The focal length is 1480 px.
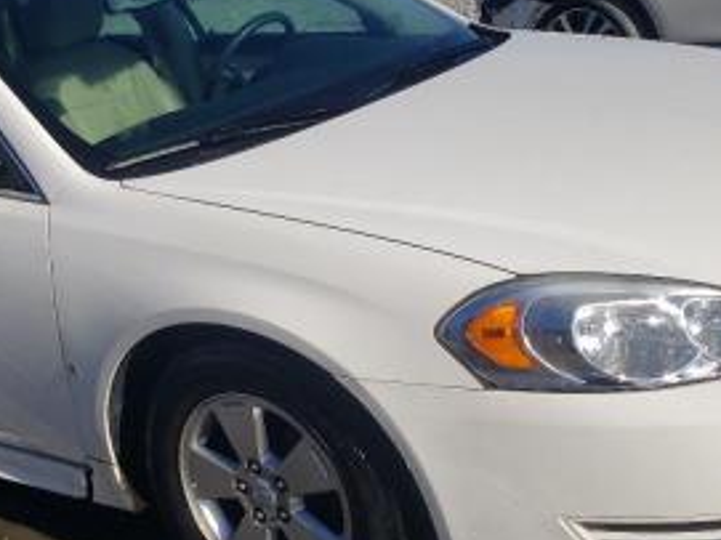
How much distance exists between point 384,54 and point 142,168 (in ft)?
3.32

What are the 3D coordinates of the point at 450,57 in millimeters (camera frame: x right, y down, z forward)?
(252, -602, 4256)

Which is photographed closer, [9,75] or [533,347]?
[533,347]

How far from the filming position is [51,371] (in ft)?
11.5

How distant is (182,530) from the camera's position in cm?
345

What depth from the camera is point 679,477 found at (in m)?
2.80

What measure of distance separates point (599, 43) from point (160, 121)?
1.48 meters

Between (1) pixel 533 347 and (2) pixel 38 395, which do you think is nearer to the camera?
(1) pixel 533 347

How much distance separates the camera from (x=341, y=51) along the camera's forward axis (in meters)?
4.16

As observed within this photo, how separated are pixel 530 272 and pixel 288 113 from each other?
104cm

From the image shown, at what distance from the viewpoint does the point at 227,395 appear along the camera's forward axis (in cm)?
321

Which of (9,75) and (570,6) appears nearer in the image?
(9,75)

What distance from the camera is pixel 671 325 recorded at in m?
2.84

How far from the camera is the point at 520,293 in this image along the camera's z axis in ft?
9.41

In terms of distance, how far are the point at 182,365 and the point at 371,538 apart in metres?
0.56

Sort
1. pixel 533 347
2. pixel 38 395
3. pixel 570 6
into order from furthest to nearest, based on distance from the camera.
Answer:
pixel 570 6, pixel 38 395, pixel 533 347

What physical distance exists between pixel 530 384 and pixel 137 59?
1.60 m

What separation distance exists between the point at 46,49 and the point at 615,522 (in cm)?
194

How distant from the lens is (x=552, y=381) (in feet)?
9.27

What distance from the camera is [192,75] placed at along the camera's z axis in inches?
154

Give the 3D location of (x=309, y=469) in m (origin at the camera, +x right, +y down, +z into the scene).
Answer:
(-0.11, 0.43, 3.17)

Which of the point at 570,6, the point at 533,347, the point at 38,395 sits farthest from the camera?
the point at 570,6

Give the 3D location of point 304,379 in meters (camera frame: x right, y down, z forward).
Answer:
(-0.12, 0.23, 3.06)
